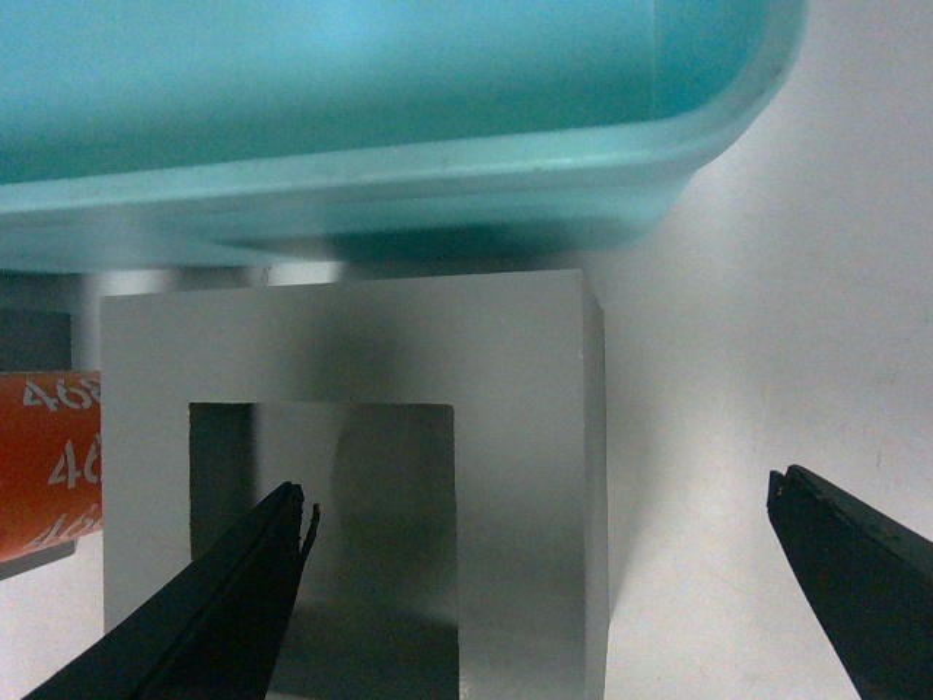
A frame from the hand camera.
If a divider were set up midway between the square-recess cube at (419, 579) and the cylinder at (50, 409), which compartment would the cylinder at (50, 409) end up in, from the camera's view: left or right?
left
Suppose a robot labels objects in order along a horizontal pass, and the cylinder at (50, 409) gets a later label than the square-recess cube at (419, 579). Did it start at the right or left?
right
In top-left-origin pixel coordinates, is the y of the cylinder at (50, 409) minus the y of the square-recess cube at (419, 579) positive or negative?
negative
